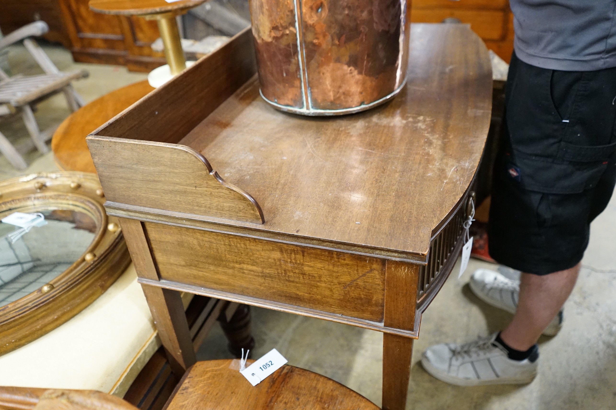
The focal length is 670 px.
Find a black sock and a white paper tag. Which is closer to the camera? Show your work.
Black sock: pixel (519, 353), depth ≈ 145.6 cm
White paper tag: pixel (263, 367), depth ≈ 113.8 cm
Compare the depths: 113.8 < 145.6
Answer: white paper tag
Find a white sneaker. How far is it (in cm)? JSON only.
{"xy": [477, 364], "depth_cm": 149.0}
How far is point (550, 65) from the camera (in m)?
1.085
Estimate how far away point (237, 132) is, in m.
1.138
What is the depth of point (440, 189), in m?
0.983
